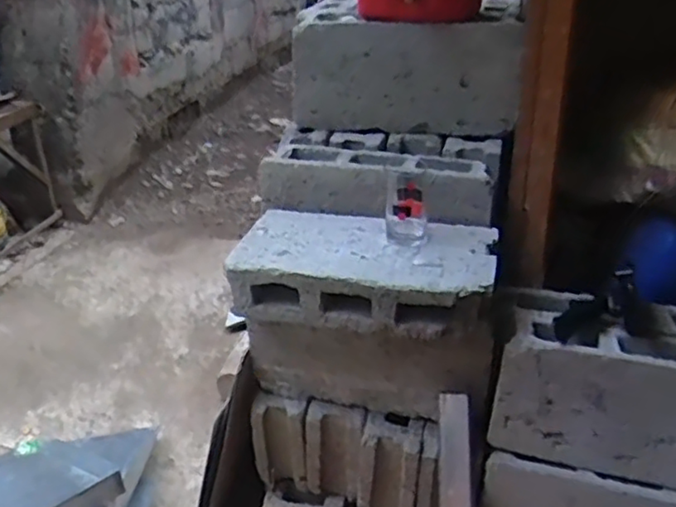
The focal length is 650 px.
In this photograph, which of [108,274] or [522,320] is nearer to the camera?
[522,320]

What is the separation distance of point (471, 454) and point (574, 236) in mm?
730

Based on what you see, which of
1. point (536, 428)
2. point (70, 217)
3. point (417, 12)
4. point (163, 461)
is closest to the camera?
point (536, 428)

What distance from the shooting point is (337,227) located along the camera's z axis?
108.4cm

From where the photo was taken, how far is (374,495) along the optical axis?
1.156 metres

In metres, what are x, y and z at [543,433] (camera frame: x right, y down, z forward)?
(0.306, 0.268, 0.993)

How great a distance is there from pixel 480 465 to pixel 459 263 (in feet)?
1.022

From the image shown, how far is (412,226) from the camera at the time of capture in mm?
1048

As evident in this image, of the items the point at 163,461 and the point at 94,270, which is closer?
the point at 163,461

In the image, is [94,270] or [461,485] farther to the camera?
[94,270]

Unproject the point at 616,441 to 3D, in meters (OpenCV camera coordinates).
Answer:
(0.403, 0.271, 0.970)

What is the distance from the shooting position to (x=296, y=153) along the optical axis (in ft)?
3.850

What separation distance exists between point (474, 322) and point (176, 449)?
3.047ft

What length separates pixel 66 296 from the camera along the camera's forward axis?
2.211 meters

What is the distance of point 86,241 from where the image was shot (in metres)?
2.644

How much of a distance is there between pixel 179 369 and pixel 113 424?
0.276 metres

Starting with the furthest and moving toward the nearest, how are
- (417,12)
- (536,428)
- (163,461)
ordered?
(163,461)
(417,12)
(536,428)

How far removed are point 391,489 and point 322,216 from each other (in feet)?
1.607

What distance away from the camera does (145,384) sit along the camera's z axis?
5.979 ft

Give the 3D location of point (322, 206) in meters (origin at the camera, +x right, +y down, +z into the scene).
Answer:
(-0.027, -0.082, 1.135)

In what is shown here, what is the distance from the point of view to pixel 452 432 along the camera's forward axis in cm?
104.0

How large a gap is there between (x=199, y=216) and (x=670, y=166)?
2.193 m

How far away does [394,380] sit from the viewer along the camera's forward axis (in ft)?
3.627
